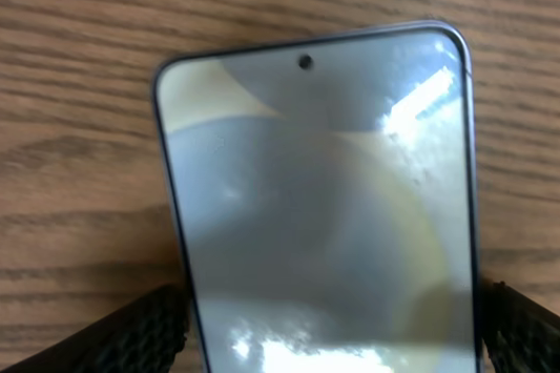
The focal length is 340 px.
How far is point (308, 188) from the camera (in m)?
0.09
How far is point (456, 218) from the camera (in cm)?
9.1
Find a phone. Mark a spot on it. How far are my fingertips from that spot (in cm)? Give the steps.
Where the fingertips would meet: at (322, 305), depth ≈ 9.5 cm
Phone: at (316, 127), depth ≈ 8.7 cm
Forward = object depth - fingertip depth = 8.7 - 9.5 = -0.8 cm
Right of the fingertips ≈ -0.1 cm
Down from the fingertips ≈ -4.8 cm
Total distance = √(forward² + right² + down²) = √((-0.8)² + (-0.1)² + (-4.8)²) = 4.9 cm
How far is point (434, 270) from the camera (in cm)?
9.3
